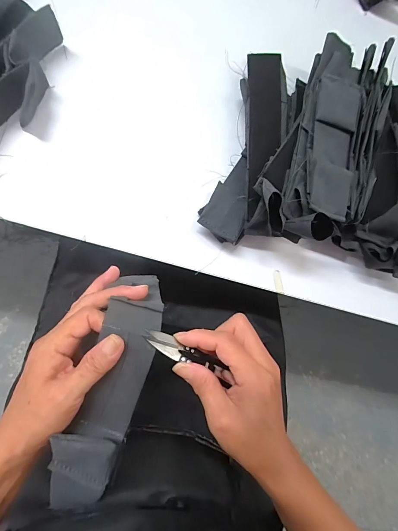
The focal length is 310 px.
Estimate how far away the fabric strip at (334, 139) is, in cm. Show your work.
Endpoints: (339, 38), (326, 215)
Actual span ≈ 18.3 cm
Span in pixels = √((339 − 326)² + (215 − 38)²) = 177 px
Depth = focal length × actual span ÷ span in pixels = 310 × 18.3 ÷ 177 = 32.1 cm
